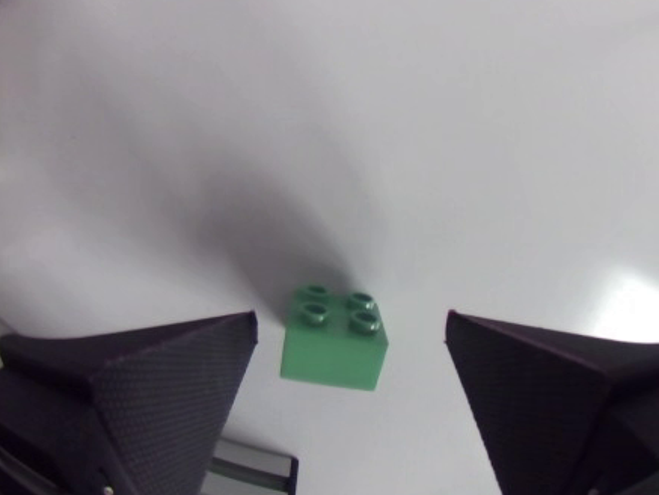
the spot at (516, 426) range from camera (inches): 2.4
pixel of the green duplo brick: (334, 337)
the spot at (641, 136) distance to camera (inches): 4.3
